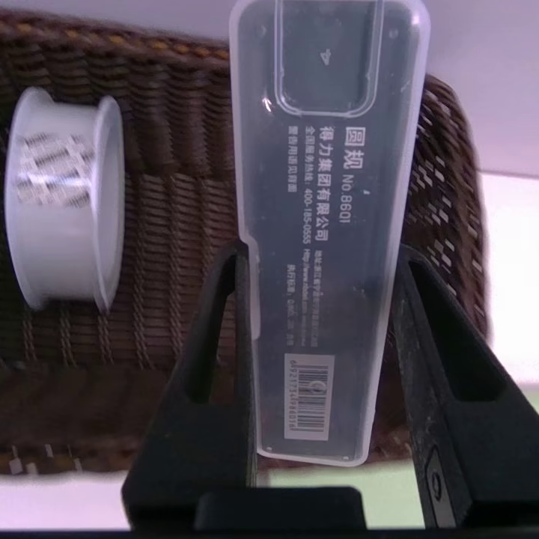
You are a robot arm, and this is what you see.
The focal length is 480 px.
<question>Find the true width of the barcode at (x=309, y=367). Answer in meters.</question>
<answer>0.015 m</answer>
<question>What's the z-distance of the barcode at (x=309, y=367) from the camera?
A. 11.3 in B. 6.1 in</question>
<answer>B</answer>
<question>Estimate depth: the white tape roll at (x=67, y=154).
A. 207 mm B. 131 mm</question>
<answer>A</answer>
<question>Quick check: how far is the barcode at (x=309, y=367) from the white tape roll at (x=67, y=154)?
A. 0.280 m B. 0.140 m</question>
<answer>B</answer>
